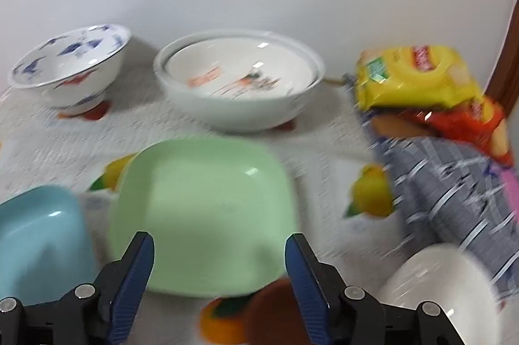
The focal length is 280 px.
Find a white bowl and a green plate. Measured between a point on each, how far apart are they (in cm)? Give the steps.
White bowl: at (237, 80), depth ≈ 37.1 cm
Green plate: at (215, 201), depth ≈ 25.1 cm
Gap across the image ≈ 15.6 cm
Depth gap = 37.1 − 25.1 = 12.0 cm
Distance = √(gap across the image² + depth gap²) = √(15.6² + 12.0²) = 19.7 cm
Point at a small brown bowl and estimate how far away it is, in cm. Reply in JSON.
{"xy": [275, 330], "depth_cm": 16.0}
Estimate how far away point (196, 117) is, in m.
0.288
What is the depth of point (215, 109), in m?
0.259
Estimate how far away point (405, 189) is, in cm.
22.5
